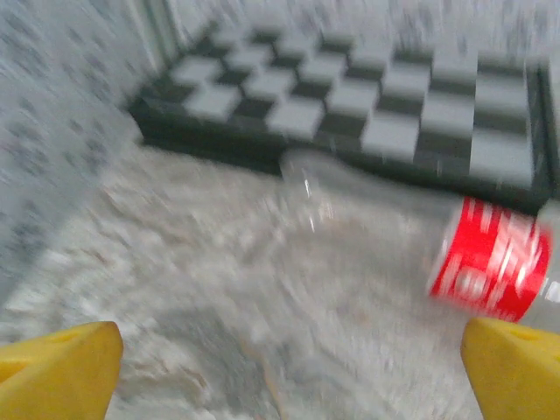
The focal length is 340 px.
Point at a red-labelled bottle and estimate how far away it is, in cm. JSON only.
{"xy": [490, 267], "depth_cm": 17.7}
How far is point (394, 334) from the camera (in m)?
0.213
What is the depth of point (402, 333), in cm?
21.3
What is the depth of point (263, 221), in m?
0.273
